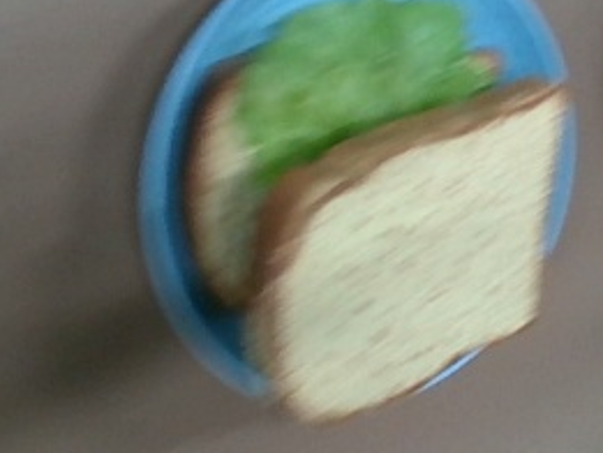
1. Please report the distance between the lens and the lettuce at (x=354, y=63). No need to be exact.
344 millimeters
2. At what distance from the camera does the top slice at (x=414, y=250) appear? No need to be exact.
334 millimeters
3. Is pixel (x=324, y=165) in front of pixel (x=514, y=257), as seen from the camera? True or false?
True
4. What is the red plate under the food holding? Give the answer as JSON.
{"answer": "The plate is blue, not red, and it holds bread and a leafy green filling."}
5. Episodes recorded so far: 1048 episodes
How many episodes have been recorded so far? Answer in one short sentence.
So far, 1048 episodes have been recorded.
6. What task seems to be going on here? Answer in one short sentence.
A sandwich seems to be being put together.
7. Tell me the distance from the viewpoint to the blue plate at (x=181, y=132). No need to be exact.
341 millimeters
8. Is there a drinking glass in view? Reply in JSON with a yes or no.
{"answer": "no"}
